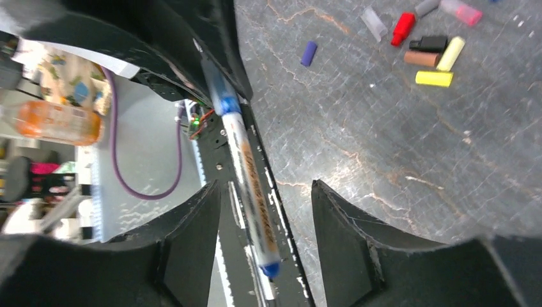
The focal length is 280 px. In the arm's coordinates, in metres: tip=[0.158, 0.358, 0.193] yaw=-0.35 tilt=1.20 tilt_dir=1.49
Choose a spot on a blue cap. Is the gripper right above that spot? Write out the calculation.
Blue cap: at (270, 268)
Where the gripper would land: (363, 201)
Gap right in the picture ~ 0.003 m
Gap up in the picture ~ -0.043 m
Picture right, in the arm's axes = (cos(yaw), sin(yaw)) = (cos(-0.35), sin(-0.35)) = (0.939, -0.343)
Picture up, in the arm's axes = (-sin(yaw), cos(yaw)) = (0.343, 0.939)
Move = gap right * picture right + gap up * picture up = 0.003 * (0.939, -0.343) + (-0.043) * (0.343, 0.939) = (-0.012, -0.041) m
Target = tip + move = (0.158, 0.358) + (-0.012, -0.041) = (0.146, 0.317) m
Length of the move = sqrt((-0.012)**2 + (-0.041)**2) = 0.043 m
Lined up (within 0.02 m)? 0.043 >= 0.02, so no
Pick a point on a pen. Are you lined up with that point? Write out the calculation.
Pen: at (224, 98)
Where the gripper would land: (363, 201)
Gap right in the picture ~ -0.021 m
Gap up in the picture ~ 0.051 m
Picture right, in the arm's axes = (cos(yaw), sin(yaw)) = (cos(-0.35), sin(-0.35)) = (0.939, -0.343)
Picture up, in the arm's axes = (-sin(yaw), cos(yaw)) = (0.343, 0.939)
Move = gap right * picture right + gap up * picture up = -0.021 * (0.939, -0.343) + 0.051 * (0.343, 0.939) = (-0.002, 0.055) m
Target = tip + move = (0.158, 0.358) + (-0.002, 0.055) = (0.156, 0.413) m
Length of the move = sqrt((-0.002)**2 + 0.055**2) = 0.055 m
Lined up (within 0.02 m)? 0.055 >= 0.02, so no
